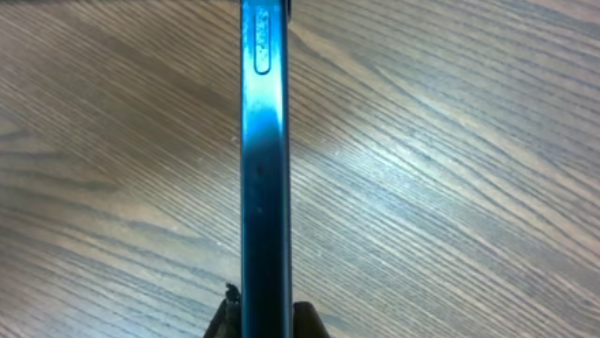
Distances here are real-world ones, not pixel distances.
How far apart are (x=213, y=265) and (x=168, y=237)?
0.121 feet

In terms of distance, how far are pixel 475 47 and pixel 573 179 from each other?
0.366 feet

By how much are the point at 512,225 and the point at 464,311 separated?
0.216 feet

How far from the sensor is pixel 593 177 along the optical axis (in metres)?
0.305

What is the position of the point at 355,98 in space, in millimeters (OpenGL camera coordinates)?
(38, 49, -312)

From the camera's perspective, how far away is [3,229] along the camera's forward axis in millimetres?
307

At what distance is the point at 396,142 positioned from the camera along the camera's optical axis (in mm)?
309

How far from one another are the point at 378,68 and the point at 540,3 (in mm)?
125

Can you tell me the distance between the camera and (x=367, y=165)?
1.009 ft

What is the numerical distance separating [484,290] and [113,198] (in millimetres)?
261

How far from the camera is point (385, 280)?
30.0 centimetres

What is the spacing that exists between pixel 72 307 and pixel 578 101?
14.88 inches

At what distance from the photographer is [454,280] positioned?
0.983ft

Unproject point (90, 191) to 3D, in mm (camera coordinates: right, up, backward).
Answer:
(-149, -16, -309)

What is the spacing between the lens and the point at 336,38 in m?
0.317

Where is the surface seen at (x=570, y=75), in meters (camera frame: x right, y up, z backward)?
(0.188, 0.065, -0.312)

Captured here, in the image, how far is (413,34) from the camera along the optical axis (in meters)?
0.316

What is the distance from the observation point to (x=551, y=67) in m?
0.312
